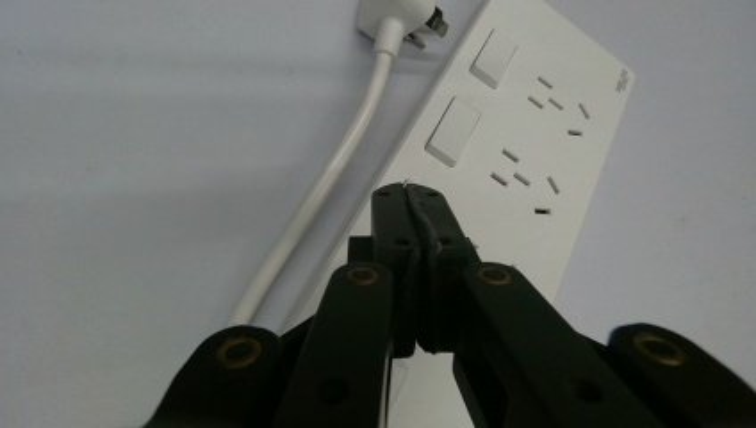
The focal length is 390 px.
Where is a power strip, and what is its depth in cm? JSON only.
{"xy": [507, 138], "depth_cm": 16.4}
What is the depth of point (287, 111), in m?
0.164
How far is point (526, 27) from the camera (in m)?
0.181
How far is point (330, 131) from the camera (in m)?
0.168
